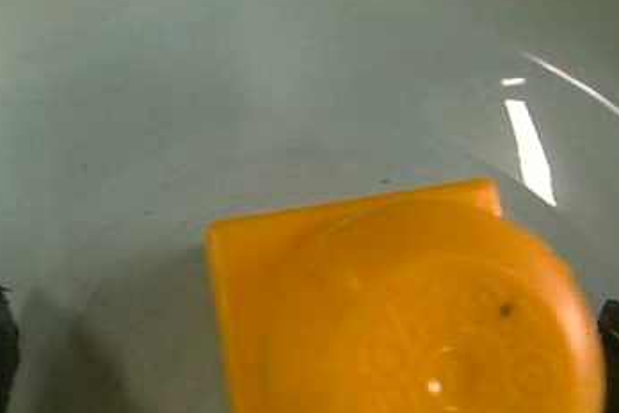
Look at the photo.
I need to point straight at the pale green plate. How much left/right, how much up/down?
Answer: left 1.5 centimeters; up 3.3 centimeters
How far in front of the end effector tip, along its axis, is the pale green plate?
Answer: 3.2 centimeters
Distance between end-effector fingertips and the yellow block?
Answer: 3.9 centimeters
